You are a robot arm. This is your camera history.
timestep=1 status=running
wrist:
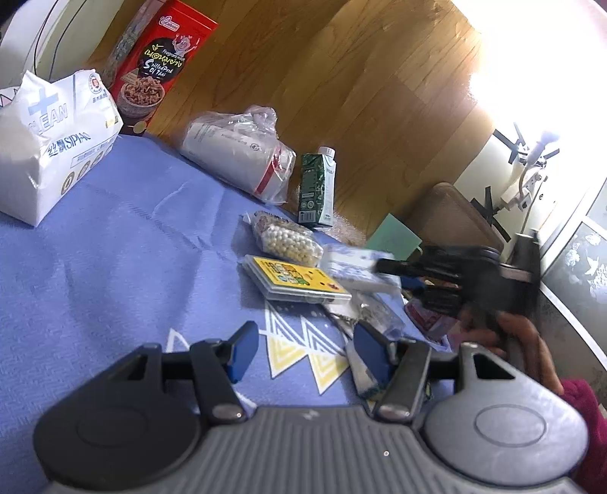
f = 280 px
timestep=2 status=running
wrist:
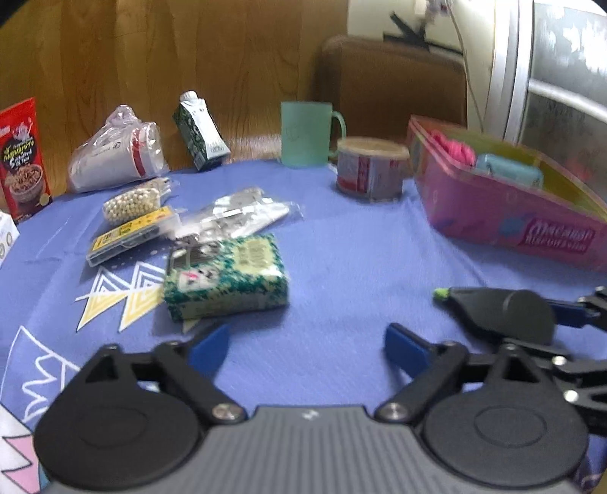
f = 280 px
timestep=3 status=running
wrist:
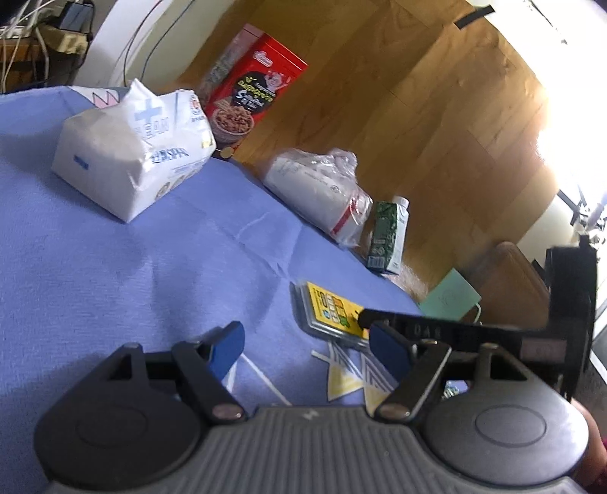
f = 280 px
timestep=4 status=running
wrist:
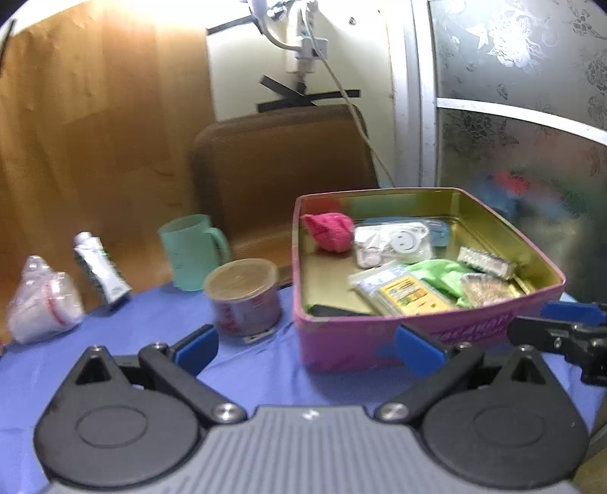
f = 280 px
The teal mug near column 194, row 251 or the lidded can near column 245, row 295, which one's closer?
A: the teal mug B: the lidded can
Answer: B: the lidded can
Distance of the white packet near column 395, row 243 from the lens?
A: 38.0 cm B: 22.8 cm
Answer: A: 38.0 cm
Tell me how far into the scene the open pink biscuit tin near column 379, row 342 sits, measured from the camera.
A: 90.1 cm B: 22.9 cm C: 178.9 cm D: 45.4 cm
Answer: B: 22.9 cm
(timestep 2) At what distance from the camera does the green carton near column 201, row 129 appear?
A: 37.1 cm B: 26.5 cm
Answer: A: 37.1 cm
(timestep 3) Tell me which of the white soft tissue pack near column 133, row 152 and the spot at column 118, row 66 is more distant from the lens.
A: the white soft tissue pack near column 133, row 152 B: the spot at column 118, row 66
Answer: B: the spot at column 118, row 66
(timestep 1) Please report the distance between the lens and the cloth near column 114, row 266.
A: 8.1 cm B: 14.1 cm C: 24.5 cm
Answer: B: 14.1 cm
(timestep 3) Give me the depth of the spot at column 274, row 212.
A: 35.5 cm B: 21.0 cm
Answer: A: 35.5 cm
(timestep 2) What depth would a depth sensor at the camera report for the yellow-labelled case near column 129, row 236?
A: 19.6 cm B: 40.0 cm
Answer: A: 19.6 cm
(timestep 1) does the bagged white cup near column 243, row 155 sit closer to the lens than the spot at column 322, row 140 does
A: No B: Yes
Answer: B: Yes
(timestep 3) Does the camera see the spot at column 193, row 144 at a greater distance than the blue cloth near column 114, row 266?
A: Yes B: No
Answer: A: Yes
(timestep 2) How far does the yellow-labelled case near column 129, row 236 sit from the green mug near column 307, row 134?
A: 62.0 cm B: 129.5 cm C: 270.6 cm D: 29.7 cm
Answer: D: 29.7 cm
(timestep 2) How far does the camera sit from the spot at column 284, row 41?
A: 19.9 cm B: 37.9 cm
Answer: B: 37.9 cm
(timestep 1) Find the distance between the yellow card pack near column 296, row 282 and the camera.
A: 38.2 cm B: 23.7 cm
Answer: B: 23.7 cm
